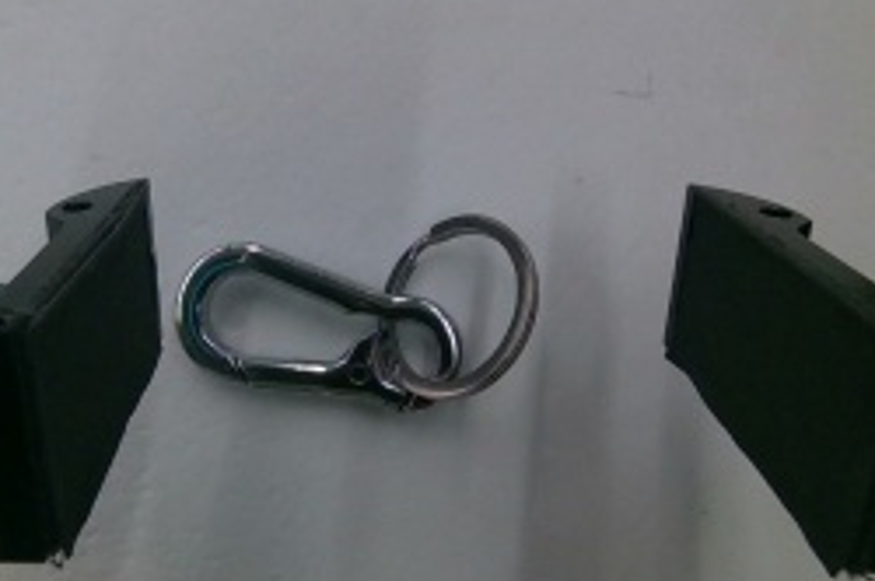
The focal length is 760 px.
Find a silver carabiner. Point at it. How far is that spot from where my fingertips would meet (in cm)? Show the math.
Where the fingertips would meet: pixel (409, 234), depth ≈ 11.2 cm
Silver carabiner: pixel (348, 376), depth ≈ 12.5 cm
Ahead = object depth − fingertip depth = 12.5 − 11.2 = 1.3 cm
Right of the fingertips ≈ -0.9 cm
Down from the fingertips ≈ 2.4 cm
Straight-line distance = √(ahead² + right² + down²) = √(1.3² + (-0.9)² + 2.4²) = 2.9 cm
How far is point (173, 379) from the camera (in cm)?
13.1
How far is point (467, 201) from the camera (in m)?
0.137
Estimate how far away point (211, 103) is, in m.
0.146
